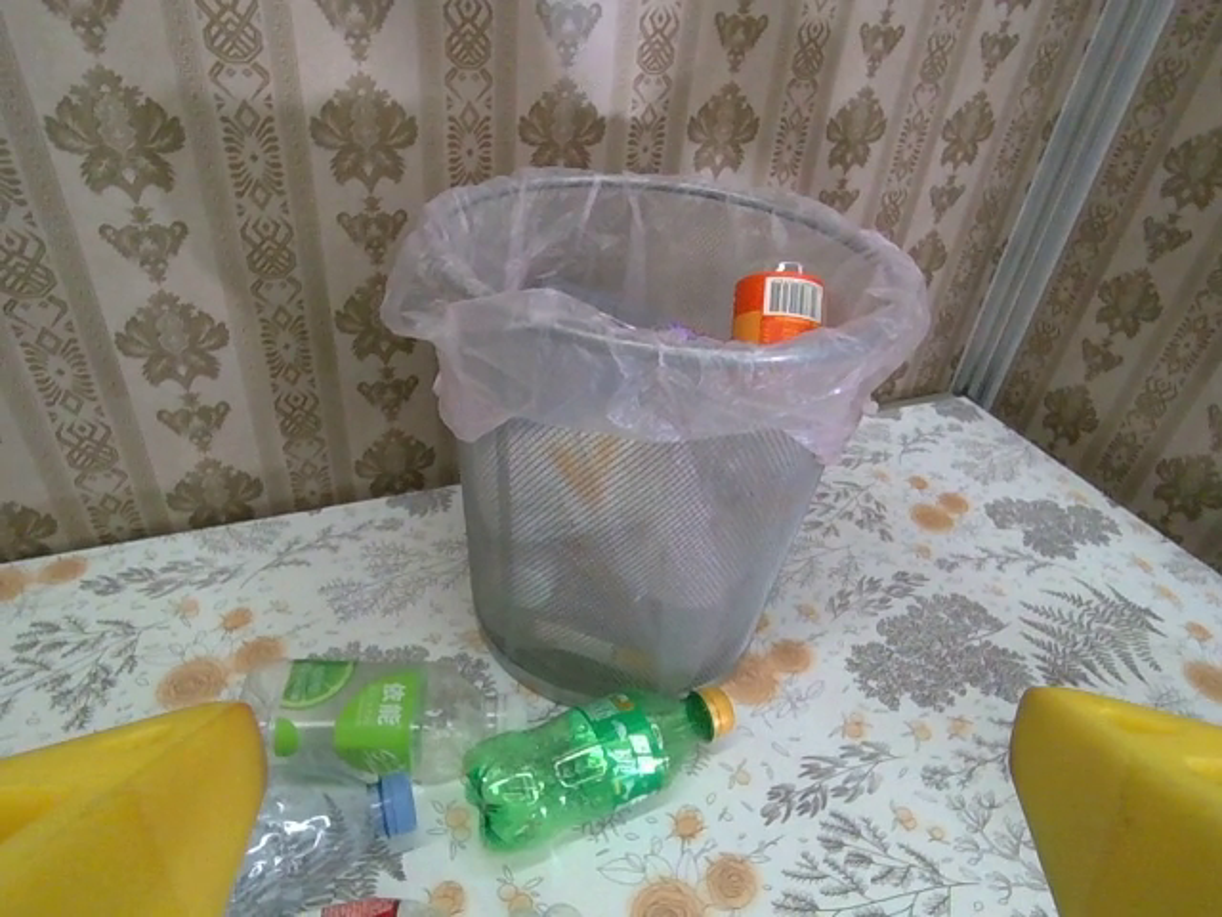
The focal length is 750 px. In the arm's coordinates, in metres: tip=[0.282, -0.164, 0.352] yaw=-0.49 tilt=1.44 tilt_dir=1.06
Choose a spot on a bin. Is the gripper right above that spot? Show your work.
Bin: pixel (650, 497)
Going straight down, the gripper lands: below the picture
Offset right in the picture ~ 0.026 m
Offset up in the picture ~ 0.235 m
Picture right, in the arm's axes = (cos(yaw), sin(yaw)) = (cos(-0.49), sin(-0.49)) = (0.882, -0.471)
Picture up, in the arm's axes = (-sin(yaw), cos(yaw)) = (0.471, 0.882)
Move = offset right * picture right + offset up * picture up = 0.026 * (0.882, -0.471) + 0.235 * (0.471, 0.882) = (0.134, 0.195) m
New position = tip + move = (0.282, -0.164) + (0.134, 0.195) = (0.416, 0.031) m
Length of the move = sqrt(0.134**2 + 0.195**2) = 0.237 m
Lined up (within 0.02 m)? 0.237 >= 0.02, so no
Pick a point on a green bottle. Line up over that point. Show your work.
Green bottle: pixel (583, 761)
Going straight down, the gripper lands: below the picture
Offset right in the picture ~ 0.005 m
Offset up in the picture ~ 0.185 m
Picture right, in the arm's axes = (cos(yaw), sin(yaw)) = (cos(-0.49), sin(-0.49)) = (0.882, -0.471)
Picture up, in the arm's axes = (-sin(yaw), cos(yaw)) = (0.471, 0.882)
Move = offset right * picture right + offset up * picture up = 0.005 * (0.882, -0.471) + 0.185 * (0.471, 0.882) = (0.092, 0.161) m
New position = tip + move = (0.282, -0.164) + (0.092, 0.161) = (0.374, -0.003) m
Length of the move = sqrt(0.092**2 + 0.161**2) = 0.185 m
Lined up before the move (within 0.02 m)? 0.185 >= 0.02, so no
